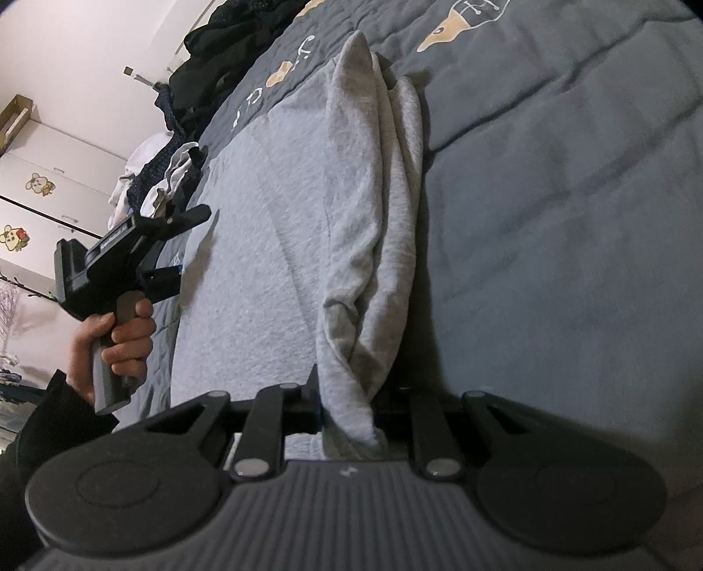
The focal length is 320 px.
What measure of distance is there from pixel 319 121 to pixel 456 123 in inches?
3.97

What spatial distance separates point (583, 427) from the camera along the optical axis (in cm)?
7.5

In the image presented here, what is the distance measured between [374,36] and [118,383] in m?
0.415

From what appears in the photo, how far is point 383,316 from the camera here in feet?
0.372

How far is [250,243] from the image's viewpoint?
0.213 meters

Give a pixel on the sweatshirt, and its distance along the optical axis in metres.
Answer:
(369, 245), 0.122 metres

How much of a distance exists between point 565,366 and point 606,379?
0.049 feet

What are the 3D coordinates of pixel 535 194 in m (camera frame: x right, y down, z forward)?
(0.069, -0.037, 0.103)

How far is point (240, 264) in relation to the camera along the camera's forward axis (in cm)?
21.5

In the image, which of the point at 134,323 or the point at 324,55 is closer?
the point at 134,323

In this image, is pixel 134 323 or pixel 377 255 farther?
pixel 134 323

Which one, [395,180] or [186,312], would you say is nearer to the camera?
[395,180]

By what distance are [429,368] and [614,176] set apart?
0.328 feet

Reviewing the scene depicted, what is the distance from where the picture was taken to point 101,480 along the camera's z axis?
42 millimetres

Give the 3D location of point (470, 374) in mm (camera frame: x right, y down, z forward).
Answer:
(43, 28, 107)

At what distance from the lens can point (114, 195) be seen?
1123mm

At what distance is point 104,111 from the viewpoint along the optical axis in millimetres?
1591

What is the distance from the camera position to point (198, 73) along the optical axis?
635 mm
